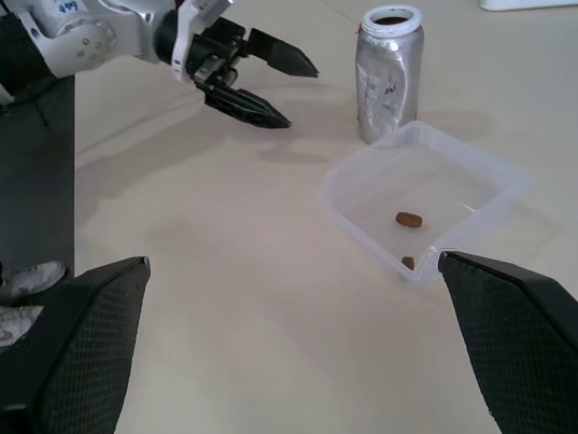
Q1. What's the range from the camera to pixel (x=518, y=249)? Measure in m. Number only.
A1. 0.31

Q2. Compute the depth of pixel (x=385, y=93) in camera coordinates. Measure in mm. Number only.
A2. 376

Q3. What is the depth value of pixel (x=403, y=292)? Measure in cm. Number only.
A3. 29

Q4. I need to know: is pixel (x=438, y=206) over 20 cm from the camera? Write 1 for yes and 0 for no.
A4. 1

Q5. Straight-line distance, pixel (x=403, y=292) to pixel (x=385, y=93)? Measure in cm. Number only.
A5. 18

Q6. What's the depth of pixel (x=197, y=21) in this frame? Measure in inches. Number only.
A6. 14

